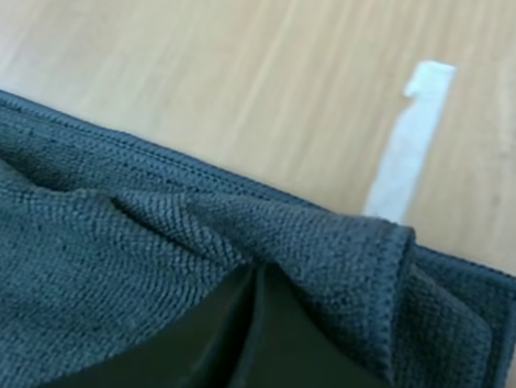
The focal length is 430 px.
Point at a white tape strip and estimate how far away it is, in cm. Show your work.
Location: (403, 158)
Edges: (391, 134), (428, 147)
Apparent span = sqrt((428 - 391)^2 + (147 - 134)^2) = 39 px
True span ≈ 1.1 cm
Distance = focal length * true span / apparent span = 430 * 1.1 / 39 = 12.1 cm
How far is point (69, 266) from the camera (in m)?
0.124
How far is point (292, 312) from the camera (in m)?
0.087
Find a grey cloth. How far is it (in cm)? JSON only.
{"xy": [96, 231], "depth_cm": 12.3}
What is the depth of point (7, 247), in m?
0.129
